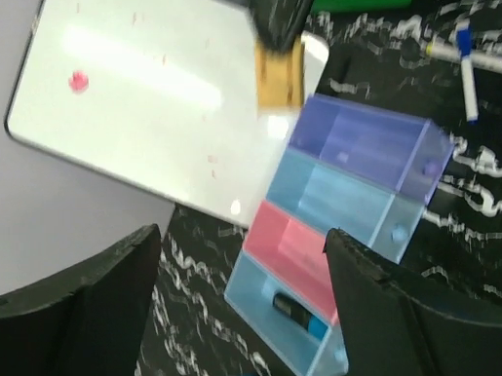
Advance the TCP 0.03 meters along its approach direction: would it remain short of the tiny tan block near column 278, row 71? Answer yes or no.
yes

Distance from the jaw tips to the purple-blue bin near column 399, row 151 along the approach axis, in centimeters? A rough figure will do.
24 centimeters in the pointing direction.

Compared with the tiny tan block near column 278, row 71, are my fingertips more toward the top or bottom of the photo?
The fingertips are closer to the bottom edge than the tiny tan block near column 278, row 71.

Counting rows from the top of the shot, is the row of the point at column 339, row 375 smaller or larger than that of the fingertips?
The row number is larger for the point at column 339, row 375.

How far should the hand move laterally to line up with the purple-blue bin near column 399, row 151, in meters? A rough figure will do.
Around 0.18 meters right.

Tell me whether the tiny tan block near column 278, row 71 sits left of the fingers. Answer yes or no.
no

